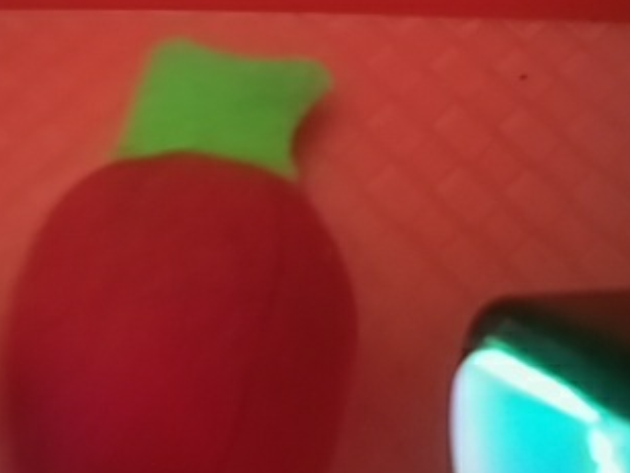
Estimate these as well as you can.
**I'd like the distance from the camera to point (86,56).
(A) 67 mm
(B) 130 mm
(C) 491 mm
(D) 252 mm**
(B)

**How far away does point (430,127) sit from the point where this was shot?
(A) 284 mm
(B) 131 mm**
(B)

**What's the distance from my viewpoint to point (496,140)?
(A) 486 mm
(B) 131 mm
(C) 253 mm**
(B)

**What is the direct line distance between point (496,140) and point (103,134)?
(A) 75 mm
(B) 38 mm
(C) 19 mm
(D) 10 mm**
(A)

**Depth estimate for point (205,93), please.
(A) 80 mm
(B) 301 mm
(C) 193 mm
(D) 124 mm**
(D)

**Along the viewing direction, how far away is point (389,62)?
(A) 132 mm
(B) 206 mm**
(A)

